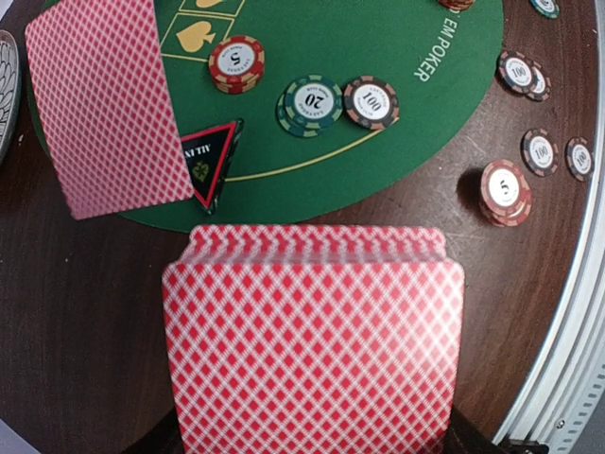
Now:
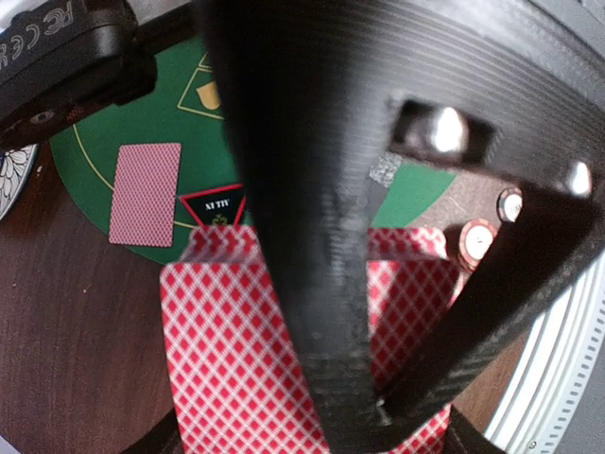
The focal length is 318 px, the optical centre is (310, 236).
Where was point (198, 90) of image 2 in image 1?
[178, 34]
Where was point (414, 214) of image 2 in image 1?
[426, 154]
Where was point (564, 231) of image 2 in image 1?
moved
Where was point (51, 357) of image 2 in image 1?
[39, 335]
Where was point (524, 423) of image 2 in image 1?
[552, 399]
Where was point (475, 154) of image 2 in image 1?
moved
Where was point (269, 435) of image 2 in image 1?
moved
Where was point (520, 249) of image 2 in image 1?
moved
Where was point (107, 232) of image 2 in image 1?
hidden
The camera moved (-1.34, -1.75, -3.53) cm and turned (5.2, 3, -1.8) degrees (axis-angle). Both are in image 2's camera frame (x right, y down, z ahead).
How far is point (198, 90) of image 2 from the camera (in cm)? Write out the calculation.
Same point in image 1: (178, 34)
Lens distortion: too large to triangulate
Estimated depth ~ 25.1 cm
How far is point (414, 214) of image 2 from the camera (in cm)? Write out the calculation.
Same point in image 1: (426, 154)
Lens distortion: too large to triangulate
Estimated depth ~ 25.2 cm
